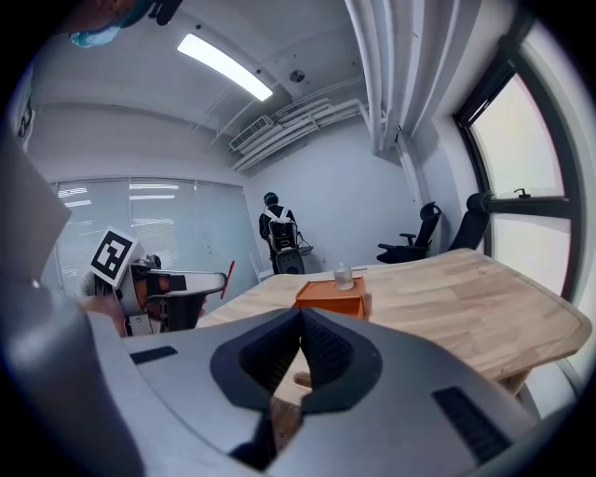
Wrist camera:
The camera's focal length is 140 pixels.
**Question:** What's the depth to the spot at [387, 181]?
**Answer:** about 1.92 metres

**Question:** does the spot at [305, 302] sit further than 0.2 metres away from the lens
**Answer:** yes

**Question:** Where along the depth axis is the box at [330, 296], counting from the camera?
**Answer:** about 0.46 metres

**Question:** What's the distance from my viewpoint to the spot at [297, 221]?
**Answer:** about 2.72 metres

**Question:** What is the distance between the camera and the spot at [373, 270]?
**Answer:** about 0.73 metres

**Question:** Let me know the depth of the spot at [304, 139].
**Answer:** about 2.43 metres

